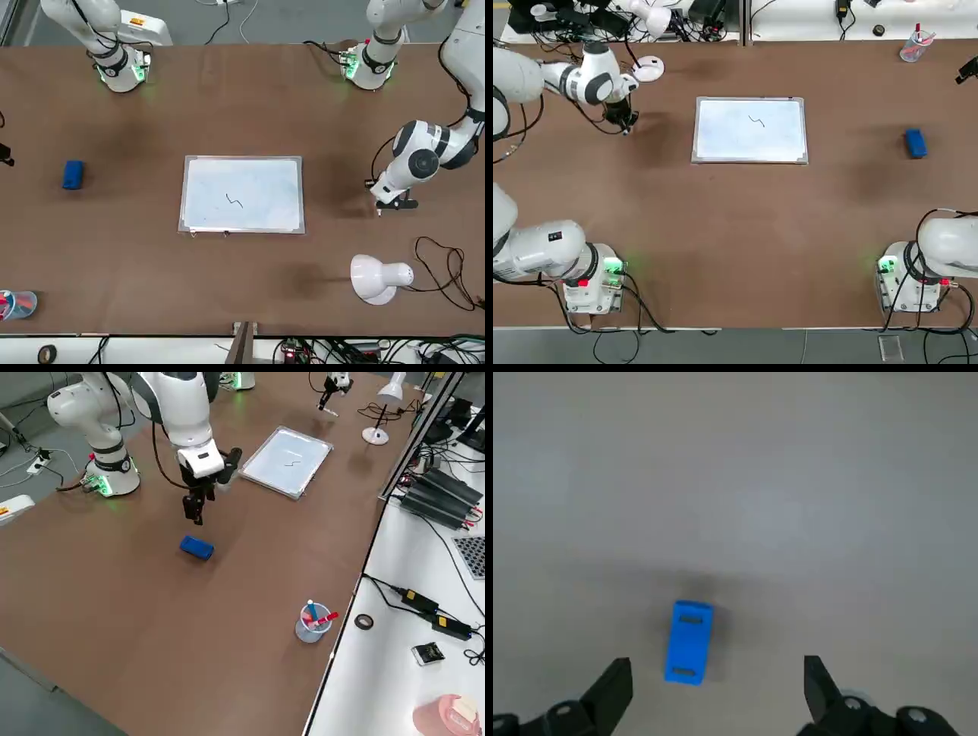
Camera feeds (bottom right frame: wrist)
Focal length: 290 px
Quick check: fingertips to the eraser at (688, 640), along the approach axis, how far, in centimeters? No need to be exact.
23
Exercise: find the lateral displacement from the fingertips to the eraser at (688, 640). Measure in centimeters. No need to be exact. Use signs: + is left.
6
